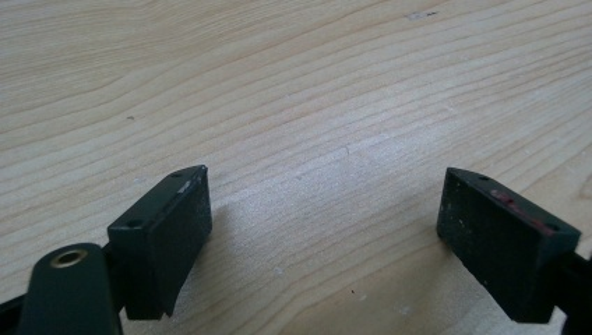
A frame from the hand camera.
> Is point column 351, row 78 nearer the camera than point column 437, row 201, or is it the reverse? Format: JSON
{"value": "point column 437, row 201"}
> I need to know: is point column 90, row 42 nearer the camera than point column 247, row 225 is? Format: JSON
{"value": false}
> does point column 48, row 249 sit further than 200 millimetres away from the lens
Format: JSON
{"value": false}
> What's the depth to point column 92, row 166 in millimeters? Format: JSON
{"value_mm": 117}
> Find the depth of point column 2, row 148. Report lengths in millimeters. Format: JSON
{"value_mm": 120}
